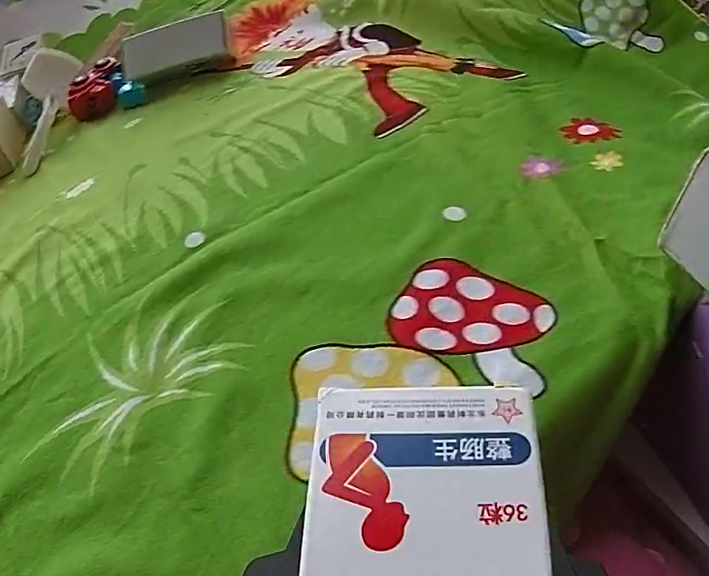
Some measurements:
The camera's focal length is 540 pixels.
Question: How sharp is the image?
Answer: Somewhat soft and grainy.

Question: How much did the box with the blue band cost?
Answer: I can't tell its price from the photo.

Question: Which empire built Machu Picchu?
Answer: Machu Picchu was built by the Inca Empire.

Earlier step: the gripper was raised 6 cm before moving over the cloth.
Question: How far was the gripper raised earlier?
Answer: The gripper was raised 6 cm.

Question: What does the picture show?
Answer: A white box with Chinese writing appears upside down in the foreground, over a green cartoon-print cloth with several other items around its edges.

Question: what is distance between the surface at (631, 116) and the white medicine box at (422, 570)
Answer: Measured in 3D, the distance from the surface at (631, 116) to the white medicine box at (422, 570) is 299 mm.

